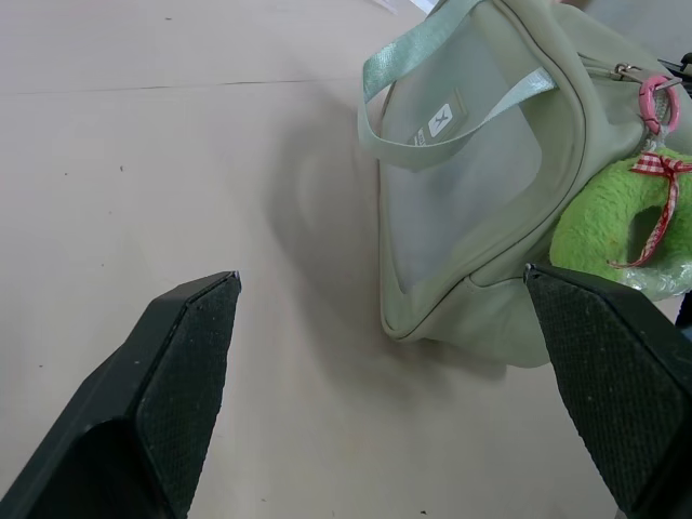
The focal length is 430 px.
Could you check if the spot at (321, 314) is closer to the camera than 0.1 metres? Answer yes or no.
no
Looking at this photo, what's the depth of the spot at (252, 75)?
0.363 metres
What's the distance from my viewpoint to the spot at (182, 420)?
0.069 metres
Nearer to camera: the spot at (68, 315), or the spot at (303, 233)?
the spot at (68, 315)
